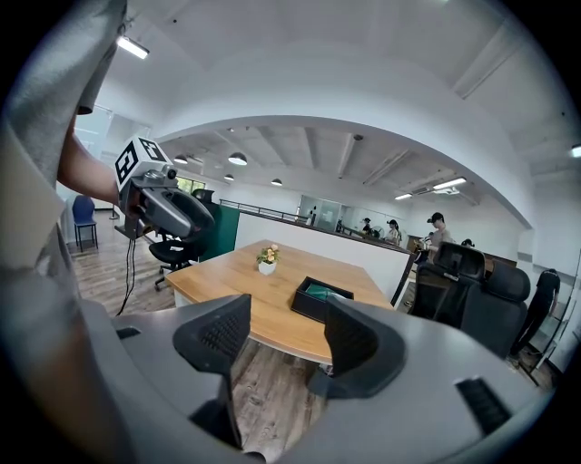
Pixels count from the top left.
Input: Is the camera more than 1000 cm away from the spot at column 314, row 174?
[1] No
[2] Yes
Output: [1]
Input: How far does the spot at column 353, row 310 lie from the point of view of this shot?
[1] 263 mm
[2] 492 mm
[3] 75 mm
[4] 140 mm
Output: [3]
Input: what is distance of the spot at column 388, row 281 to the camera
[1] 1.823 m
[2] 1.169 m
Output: [2]
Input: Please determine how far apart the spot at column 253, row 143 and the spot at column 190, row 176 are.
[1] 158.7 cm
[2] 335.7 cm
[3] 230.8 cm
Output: [2]
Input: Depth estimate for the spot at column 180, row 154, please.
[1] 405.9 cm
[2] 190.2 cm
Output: [1]
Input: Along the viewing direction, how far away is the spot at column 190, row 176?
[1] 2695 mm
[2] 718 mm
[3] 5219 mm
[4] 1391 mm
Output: [3]
